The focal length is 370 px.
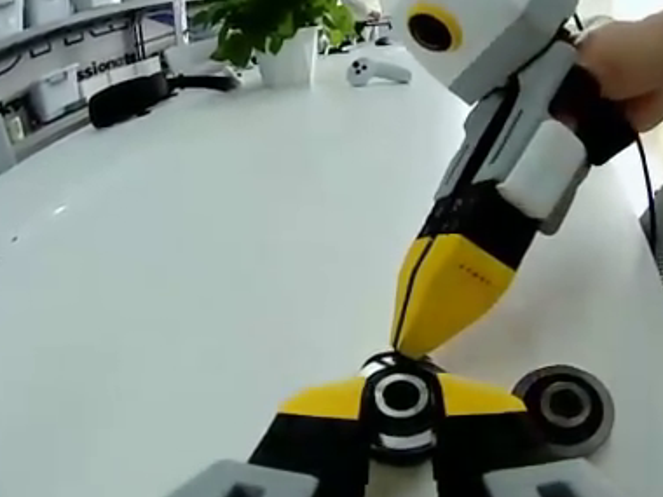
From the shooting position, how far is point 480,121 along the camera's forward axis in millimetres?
159

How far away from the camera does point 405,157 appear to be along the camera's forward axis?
34.4 cm

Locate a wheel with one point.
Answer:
(402, 403)

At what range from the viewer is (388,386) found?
12.0 cm

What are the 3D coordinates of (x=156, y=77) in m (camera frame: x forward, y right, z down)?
(0.824, -0.487, -0.423)

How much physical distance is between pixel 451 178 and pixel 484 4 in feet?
0.267

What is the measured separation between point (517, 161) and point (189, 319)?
185 millimetres

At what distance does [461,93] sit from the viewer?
16.7 centimetres

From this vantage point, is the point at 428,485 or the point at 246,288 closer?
the point at 428,485

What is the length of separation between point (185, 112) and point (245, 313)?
0.639 meters

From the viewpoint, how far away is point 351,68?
666 millimetres

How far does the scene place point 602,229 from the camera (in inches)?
8.13

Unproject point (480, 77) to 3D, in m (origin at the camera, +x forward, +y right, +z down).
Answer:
(0.148, 0.067, -0.080)

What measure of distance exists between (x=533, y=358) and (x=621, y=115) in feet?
0.436

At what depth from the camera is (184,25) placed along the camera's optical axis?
2009 millimetres

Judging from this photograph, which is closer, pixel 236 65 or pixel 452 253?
pixel 452 253

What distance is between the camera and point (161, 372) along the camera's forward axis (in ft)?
0.557

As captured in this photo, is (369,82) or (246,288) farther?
(369,82)
